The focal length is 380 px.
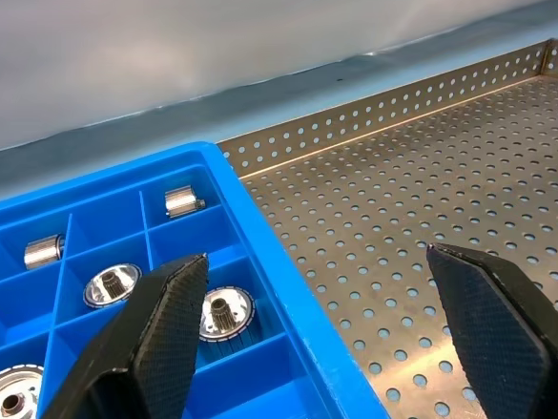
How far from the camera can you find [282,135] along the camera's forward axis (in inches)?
14.45

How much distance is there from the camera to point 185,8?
1.484 ft

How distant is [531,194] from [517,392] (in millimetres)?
270

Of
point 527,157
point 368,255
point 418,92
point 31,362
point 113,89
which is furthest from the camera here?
point 113,89

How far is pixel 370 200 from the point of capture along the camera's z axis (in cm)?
30.9

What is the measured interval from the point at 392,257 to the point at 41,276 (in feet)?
0.719

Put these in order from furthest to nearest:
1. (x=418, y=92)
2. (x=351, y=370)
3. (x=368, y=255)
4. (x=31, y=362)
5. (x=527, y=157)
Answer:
(x=418, y=92) → (x=527, y=157) → (x=368, y=255) → (x=31, y=362) → (x=351, y=370)

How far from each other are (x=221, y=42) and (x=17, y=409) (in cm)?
45.3

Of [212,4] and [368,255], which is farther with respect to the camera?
[212,4]

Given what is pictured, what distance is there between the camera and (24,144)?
0.486 m

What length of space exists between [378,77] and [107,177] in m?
0.382

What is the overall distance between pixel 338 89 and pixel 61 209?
0.358m

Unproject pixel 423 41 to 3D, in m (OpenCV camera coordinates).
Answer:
(0.231, -0.268, 0.591)

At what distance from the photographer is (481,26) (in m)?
0.598

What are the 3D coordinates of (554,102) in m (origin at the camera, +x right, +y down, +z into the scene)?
(0.300, -0.117, 0.400)

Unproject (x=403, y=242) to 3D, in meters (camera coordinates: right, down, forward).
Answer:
(0.087, 0.024, 0.263)

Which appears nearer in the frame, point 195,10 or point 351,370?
point 351,370

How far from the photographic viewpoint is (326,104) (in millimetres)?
459

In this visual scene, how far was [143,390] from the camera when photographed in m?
0.062

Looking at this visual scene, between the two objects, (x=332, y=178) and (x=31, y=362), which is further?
(x=332, y=178)

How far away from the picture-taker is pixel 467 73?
1.348 ft

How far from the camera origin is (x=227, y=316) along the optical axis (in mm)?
184

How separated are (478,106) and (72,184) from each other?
41.3 centimetres
